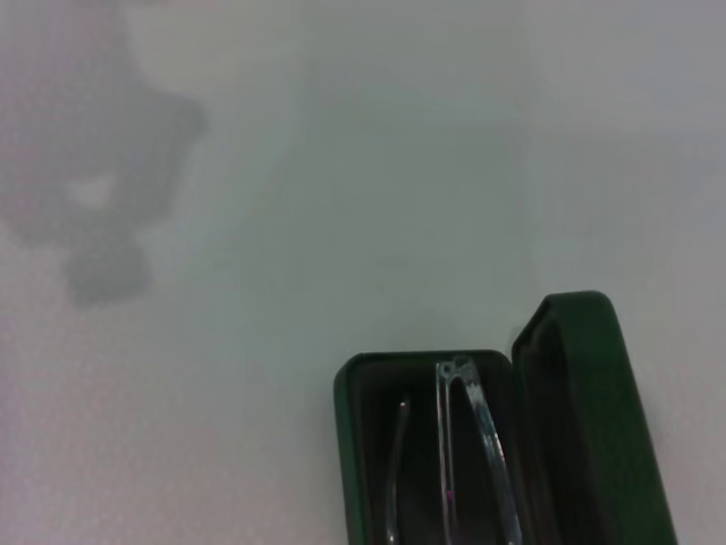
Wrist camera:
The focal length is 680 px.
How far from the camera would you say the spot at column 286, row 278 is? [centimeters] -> 26
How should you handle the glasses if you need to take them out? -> Grip them gently by the frame and avoid pressing on or scratching the lenses.
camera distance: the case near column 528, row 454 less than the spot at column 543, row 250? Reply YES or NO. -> YES
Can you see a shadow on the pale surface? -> Yes, at the upper left
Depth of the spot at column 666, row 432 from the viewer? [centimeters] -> 28
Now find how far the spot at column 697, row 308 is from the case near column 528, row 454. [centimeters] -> 12
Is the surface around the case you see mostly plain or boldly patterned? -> Mostly plain
